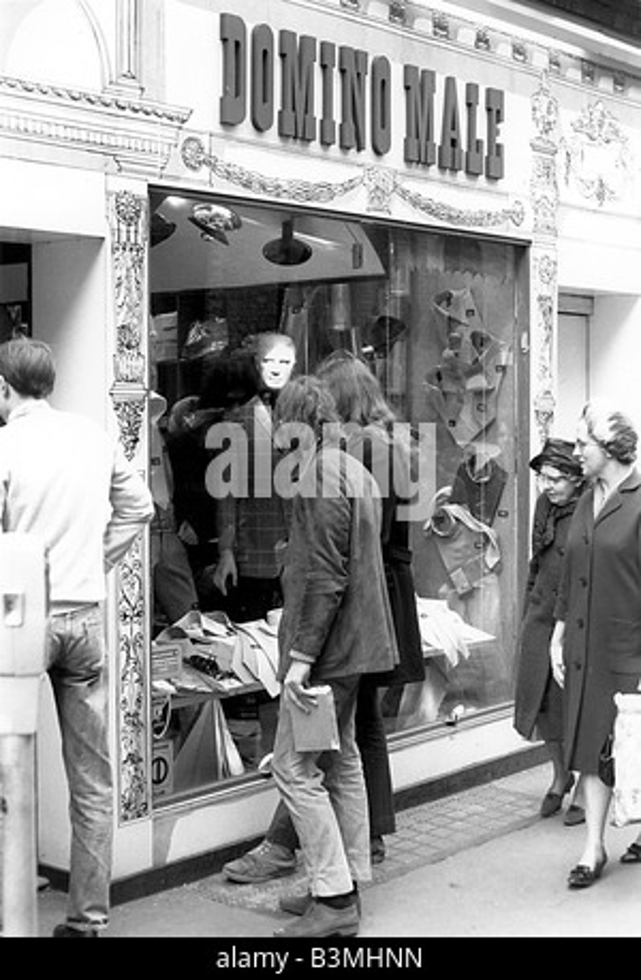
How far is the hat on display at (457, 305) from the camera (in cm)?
799.2
